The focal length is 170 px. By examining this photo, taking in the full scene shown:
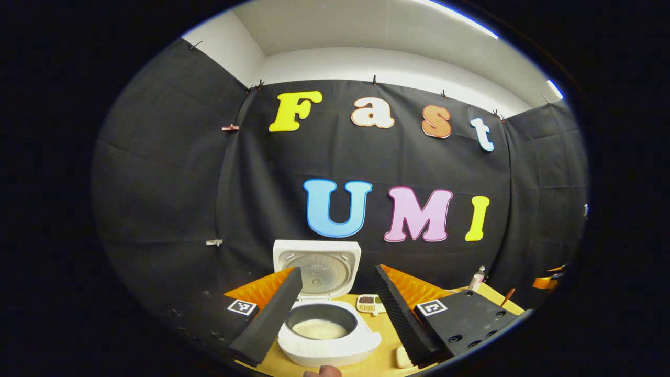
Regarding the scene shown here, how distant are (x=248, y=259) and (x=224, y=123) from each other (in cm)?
91.5

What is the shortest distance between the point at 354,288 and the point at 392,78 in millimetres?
1473

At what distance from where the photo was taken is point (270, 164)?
2.735 ft

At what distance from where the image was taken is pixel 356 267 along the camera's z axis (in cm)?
43.8

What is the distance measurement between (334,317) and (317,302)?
3.26 inches

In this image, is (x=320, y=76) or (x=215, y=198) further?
(x=320, y=76)

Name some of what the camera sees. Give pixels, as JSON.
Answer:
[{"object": "white rice cooker", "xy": [327, 348]}]

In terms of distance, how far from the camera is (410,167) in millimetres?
765

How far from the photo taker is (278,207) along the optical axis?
817mm

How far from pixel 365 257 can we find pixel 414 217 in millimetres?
329

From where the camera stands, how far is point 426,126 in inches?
29.82

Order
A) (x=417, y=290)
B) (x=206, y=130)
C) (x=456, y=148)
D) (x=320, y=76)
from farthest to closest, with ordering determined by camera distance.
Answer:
(x=320, y=76), (x=456, y=148), (x=206, y=130), (x=417, y=290)

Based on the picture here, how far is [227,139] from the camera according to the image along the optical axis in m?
0.80

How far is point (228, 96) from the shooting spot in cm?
71.5

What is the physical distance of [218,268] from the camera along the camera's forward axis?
0.69 meters

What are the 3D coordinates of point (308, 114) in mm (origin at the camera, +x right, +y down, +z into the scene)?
(-151, -488, 837)

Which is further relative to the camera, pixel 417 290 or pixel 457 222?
pixel 457 222

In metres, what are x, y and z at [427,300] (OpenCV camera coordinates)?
(0.057, 0.076, 0.070)
